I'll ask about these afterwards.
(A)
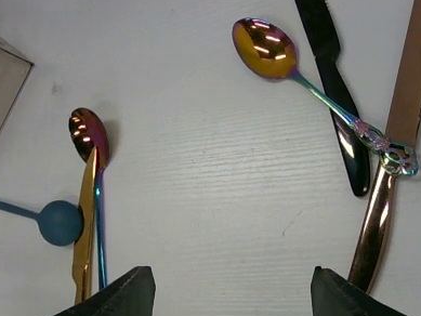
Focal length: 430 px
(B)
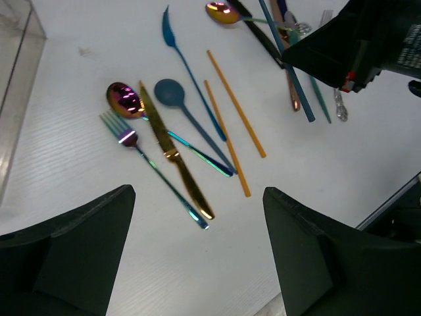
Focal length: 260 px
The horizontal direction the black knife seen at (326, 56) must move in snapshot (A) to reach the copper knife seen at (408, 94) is right.
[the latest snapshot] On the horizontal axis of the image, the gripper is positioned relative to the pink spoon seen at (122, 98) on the right.
